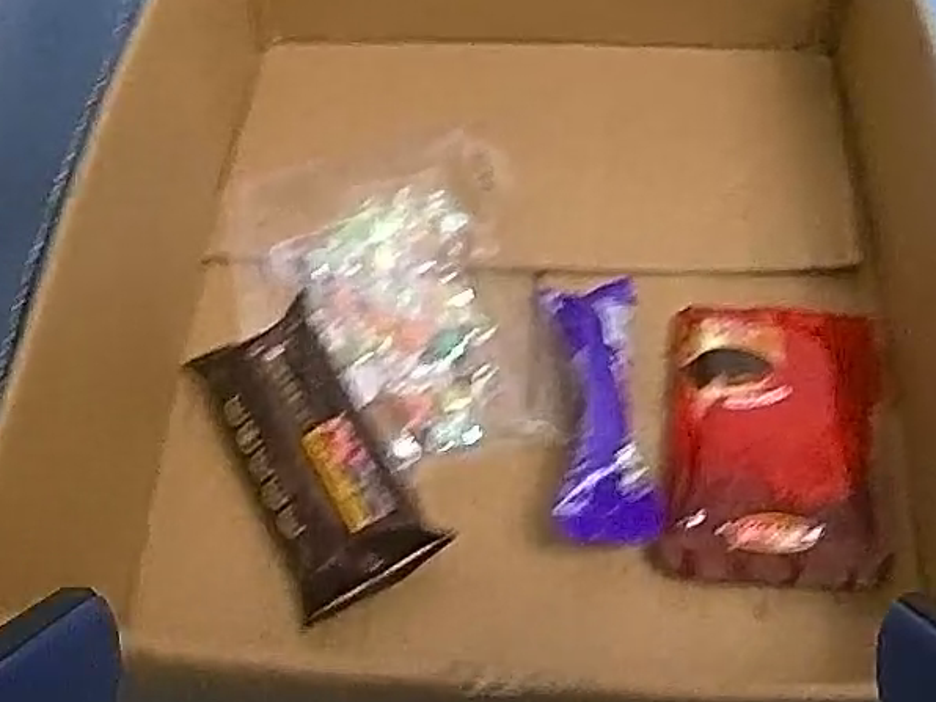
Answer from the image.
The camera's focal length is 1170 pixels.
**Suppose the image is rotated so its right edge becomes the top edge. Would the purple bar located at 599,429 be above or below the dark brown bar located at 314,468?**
Above.

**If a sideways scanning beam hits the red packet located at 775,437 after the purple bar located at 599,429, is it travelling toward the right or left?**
Right.

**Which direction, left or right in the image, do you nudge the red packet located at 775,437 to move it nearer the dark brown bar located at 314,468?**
Left.

